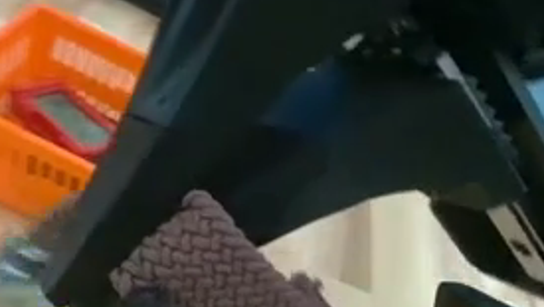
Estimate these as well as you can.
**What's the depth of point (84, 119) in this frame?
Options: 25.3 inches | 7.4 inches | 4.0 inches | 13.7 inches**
13.7 inches

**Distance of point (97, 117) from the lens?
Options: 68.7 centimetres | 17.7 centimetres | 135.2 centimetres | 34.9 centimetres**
34.9 centimetres

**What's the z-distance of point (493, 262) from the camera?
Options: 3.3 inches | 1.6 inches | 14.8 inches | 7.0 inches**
7.0 inches

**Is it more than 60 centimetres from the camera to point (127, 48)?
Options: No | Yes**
No

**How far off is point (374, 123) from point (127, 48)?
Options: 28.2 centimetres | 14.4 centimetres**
28.2 centimetres

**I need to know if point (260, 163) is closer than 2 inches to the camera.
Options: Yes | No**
No

